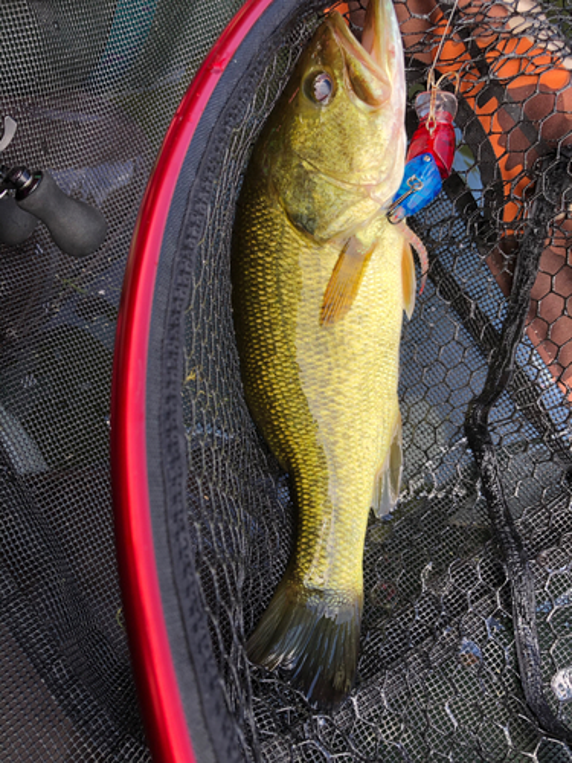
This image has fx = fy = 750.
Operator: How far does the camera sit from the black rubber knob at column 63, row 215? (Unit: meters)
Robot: Roughly 0.29 m.
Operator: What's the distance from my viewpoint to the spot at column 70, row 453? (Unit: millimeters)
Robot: It's roughly 338 mm from the lens.
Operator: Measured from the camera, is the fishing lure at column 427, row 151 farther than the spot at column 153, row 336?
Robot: yes
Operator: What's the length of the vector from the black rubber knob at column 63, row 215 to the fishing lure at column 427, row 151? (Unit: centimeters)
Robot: Around 16 cm.
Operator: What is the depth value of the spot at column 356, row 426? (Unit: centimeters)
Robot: It's roughly 32 cm from the lens.
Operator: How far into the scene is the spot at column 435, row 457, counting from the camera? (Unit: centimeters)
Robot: Estimated at 37 cm.
